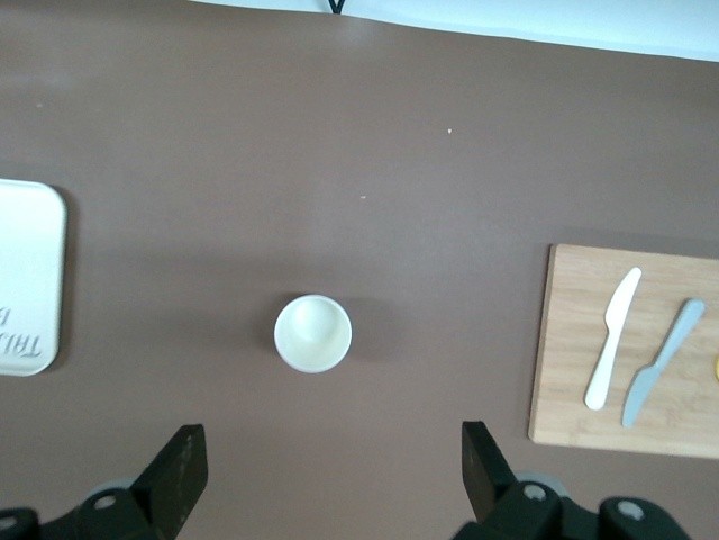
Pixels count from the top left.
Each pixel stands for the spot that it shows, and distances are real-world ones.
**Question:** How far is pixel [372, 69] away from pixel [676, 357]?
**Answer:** Roughly 49.1 cm.

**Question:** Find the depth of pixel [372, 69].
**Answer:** Roughly 50.0 cm.

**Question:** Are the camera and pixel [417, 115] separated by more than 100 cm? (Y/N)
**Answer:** N.

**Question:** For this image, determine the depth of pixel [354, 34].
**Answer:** Roughly 49.8 cm.

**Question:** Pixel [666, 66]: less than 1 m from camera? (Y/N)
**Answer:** Y.

